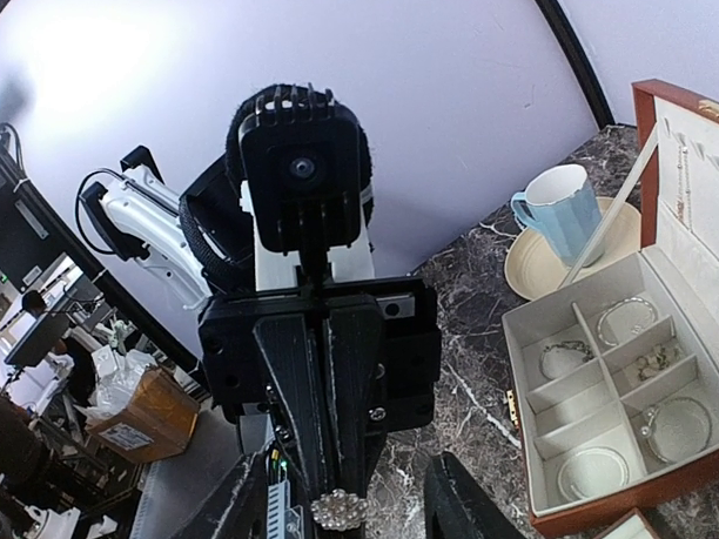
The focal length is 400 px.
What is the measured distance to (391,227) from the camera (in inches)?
29.19

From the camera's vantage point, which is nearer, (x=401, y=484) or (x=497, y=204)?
(x=401, y=484)

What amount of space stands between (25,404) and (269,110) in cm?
355.7

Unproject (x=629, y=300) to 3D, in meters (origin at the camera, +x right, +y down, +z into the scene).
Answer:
(0.293, 0.033, 0.370)

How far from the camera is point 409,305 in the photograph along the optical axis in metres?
0.170

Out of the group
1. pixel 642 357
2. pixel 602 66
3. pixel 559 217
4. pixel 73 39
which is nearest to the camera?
pixel 642 357

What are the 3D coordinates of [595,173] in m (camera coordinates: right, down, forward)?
(0.397, -0.160, 0.586)

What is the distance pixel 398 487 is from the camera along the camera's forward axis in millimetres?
389

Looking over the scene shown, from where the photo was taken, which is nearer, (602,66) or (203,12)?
(203,12)

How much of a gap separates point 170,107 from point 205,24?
0.154m

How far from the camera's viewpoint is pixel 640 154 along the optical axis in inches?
11.43

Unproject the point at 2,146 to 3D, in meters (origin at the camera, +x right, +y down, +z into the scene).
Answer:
(-0.683, -0.238, 0.535)

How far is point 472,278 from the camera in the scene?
59.7 cm

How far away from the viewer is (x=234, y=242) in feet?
0.710

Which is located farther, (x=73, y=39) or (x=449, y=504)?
(x=73, y=39)

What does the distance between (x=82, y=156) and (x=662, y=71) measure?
100.1 cm

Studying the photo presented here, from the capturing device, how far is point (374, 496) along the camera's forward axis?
0.398m

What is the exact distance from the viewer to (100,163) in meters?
0.606

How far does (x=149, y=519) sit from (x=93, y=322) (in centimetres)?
50.9

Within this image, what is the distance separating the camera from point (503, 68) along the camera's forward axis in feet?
2.137

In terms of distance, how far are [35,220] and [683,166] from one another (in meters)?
0.982

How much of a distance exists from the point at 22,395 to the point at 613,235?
369.3 cm

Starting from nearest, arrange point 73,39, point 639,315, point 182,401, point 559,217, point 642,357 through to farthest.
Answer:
1. point 642,357
2. point 639,315
3. point 559,217
4. point 73,39
5. point 182,401
